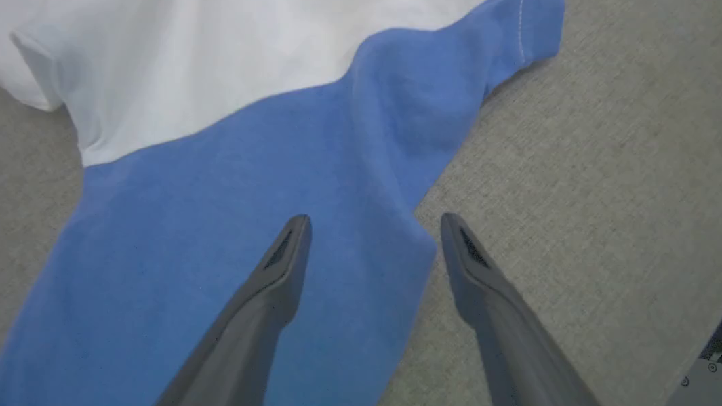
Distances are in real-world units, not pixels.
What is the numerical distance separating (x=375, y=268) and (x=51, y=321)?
12.3cm

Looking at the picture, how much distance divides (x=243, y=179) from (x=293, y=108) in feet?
0.122

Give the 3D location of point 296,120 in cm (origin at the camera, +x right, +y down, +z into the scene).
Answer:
(-2.8, -3.6, 14.2)

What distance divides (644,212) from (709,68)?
0.085m

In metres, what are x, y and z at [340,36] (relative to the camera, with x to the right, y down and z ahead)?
(-0.009, -0.076, 0.150)

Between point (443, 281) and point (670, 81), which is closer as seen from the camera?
point (443, 281)

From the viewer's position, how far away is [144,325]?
124mm

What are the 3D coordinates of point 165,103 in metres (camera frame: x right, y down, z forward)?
(-0.085, -0.044, 0.143)

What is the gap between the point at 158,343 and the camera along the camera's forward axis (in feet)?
0.402

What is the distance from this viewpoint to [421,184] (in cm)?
13.6

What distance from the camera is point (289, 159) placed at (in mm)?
139

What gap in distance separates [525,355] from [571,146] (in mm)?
106

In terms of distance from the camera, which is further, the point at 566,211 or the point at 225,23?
the point at 225,23

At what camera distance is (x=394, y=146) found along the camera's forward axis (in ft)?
0.452

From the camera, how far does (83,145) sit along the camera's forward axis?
0.450ft

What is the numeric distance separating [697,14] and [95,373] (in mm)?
311

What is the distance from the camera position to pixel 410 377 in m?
0.114

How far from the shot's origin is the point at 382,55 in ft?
0.446

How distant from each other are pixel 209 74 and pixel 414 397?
15.4 centimetres

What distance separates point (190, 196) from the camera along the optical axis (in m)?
0.134
